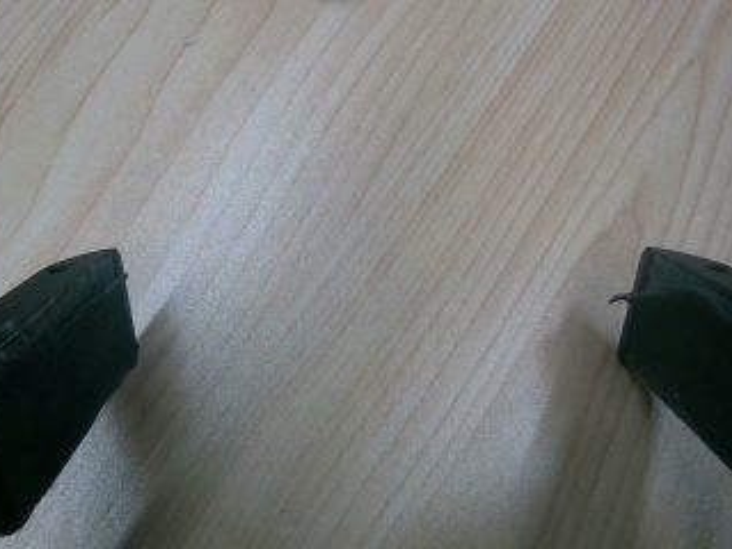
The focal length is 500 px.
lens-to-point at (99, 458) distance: 8.6 centimetres.
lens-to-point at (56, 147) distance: 11.1 centimetres.
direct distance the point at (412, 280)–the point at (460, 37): 6.9 centimetres.
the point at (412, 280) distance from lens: 10.2 centimetres.
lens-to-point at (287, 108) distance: 11.8 centimetres.
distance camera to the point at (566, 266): 10.5 centimetres.
